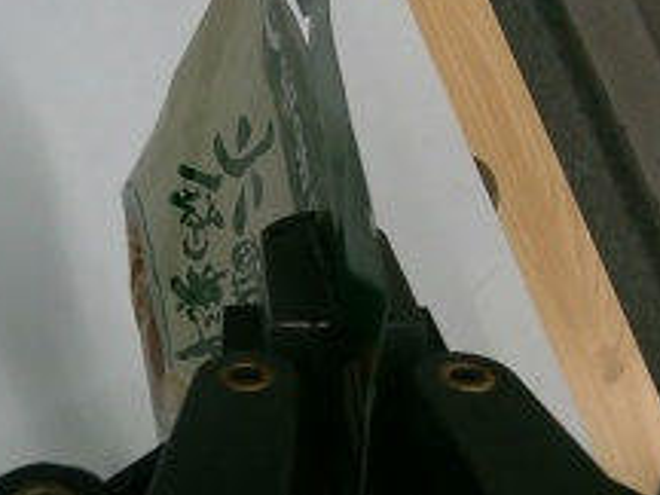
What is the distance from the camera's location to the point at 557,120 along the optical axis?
4.398 feet

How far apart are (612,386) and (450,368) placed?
0.438 meters

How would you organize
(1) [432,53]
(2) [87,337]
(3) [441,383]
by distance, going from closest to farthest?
(3) [441,383], (2) [87,337], (1) [432,53]

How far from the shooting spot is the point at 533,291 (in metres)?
0.452

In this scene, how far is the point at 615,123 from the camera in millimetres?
1408

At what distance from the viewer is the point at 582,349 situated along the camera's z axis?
18.22 inches

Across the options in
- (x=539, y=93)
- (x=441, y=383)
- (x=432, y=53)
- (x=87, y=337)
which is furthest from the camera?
(x=539, y=93)

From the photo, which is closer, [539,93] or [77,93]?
[77,93]

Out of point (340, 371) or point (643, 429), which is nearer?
point (340, 371)

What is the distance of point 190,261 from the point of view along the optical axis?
0.543 ft

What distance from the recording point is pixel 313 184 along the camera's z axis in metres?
0.098

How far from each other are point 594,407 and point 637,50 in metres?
1.242

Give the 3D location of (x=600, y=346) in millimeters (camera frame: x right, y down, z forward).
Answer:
(181, 67, 471)

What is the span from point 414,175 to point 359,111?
5.0 cm

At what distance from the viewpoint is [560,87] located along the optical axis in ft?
4.463

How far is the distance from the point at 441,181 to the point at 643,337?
1092mm

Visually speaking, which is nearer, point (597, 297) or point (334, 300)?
point (334, 300)

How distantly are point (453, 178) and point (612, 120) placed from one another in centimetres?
113.1

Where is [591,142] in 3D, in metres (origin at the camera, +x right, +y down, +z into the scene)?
(0.513, -0.211, 1.369)

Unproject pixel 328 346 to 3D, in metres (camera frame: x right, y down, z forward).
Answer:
(0.000, 0.012, 0.082)

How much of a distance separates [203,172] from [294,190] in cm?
5.1

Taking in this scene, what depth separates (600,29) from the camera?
1.438 meters

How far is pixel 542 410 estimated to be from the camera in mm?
69
